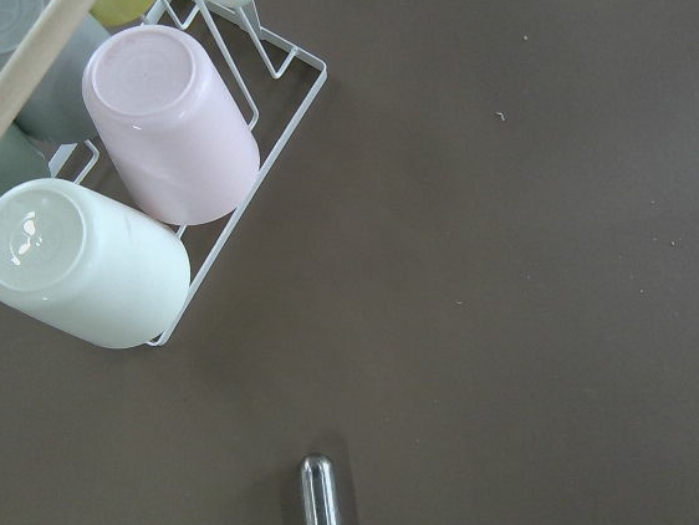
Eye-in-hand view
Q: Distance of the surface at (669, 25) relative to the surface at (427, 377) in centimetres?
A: I get 31.6cm.
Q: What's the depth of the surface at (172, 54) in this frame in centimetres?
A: Its depth is about 24.9cm.
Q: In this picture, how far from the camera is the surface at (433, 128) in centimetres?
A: Close to 41.5cm.
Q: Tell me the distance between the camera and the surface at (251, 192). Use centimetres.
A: 40.5cm or so.
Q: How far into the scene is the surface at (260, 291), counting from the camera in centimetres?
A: Depth: 39.6cm.
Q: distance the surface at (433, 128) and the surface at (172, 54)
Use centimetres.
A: I get 21.5cm.
